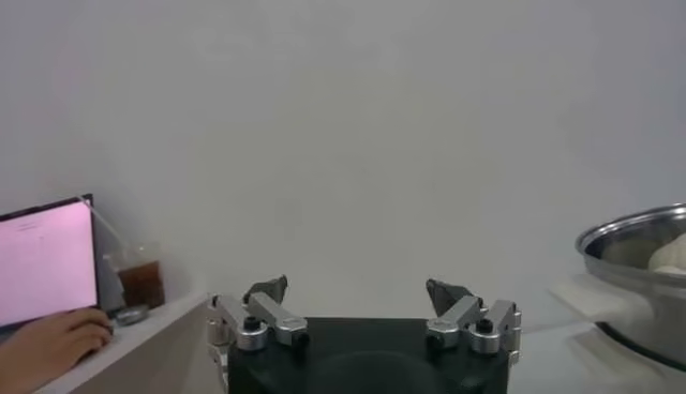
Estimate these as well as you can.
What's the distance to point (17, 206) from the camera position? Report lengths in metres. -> 0.747
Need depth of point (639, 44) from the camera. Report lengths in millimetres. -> 586
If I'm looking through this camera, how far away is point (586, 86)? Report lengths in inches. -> 23.7
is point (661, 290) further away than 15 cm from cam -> yes
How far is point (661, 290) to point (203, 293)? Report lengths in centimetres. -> 69.8
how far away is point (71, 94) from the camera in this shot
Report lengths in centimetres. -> 71.1
